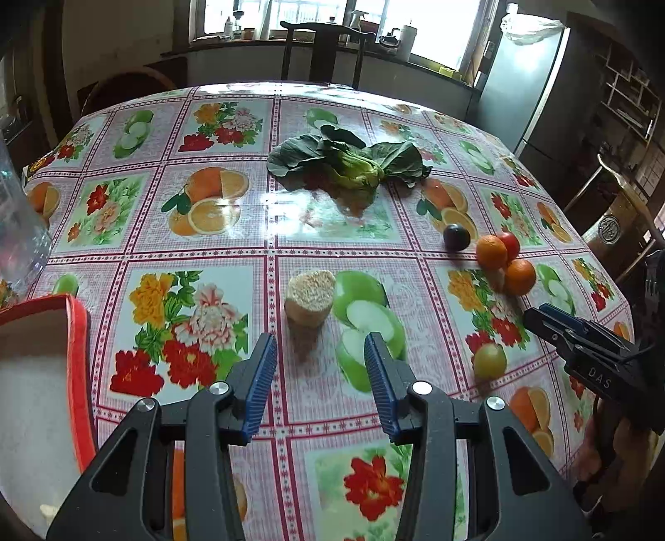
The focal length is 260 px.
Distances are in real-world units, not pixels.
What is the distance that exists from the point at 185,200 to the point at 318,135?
0.173 m

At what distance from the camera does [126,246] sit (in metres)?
0.173

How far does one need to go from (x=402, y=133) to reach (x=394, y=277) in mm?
242

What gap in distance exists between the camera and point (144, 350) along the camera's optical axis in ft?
0.428

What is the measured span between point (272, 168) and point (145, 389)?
0.729 feet

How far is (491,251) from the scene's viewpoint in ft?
0.669

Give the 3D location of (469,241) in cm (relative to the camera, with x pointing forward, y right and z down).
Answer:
(21.2, 14.2, -3.0)

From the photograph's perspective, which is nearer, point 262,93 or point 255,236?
point 255,236

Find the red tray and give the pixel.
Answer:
(79,354)

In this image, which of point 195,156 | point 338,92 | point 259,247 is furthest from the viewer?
point 338,92

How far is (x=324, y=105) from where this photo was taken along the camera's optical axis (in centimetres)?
30.3

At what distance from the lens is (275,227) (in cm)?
20.4

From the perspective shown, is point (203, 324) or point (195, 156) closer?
point (203, 324)

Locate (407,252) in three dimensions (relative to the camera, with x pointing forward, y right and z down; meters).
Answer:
(0.211, 0.075, -0.017)

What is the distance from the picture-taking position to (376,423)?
12.9 cm

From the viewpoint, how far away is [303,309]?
136 millimetres

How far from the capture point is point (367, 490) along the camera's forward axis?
103 millimetres

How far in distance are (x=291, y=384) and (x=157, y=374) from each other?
83mm
